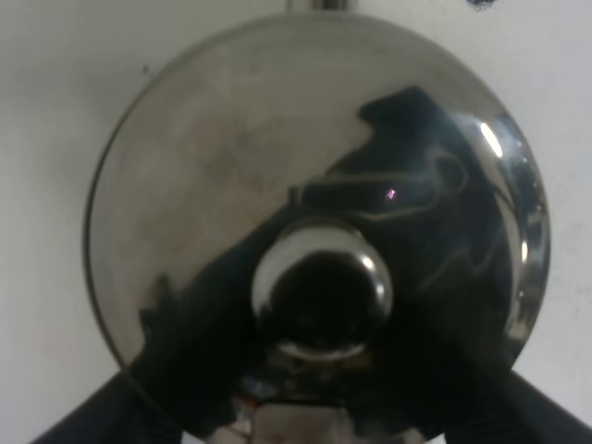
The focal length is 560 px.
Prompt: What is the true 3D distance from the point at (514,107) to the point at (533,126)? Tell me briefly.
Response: approx 0.8 cm

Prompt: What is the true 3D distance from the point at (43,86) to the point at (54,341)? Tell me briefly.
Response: approx 8.5 cm

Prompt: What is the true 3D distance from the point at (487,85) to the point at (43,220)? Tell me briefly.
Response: approx 15.0 cm

